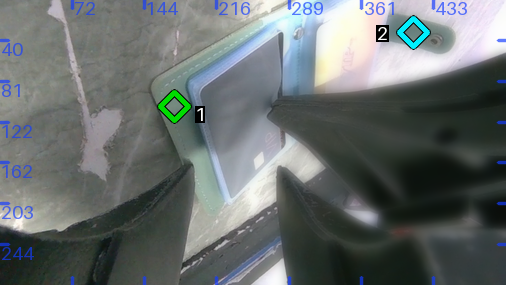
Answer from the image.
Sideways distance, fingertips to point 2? Right 119 mm.
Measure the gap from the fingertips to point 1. About 45 mm.
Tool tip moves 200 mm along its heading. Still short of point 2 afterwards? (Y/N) N.
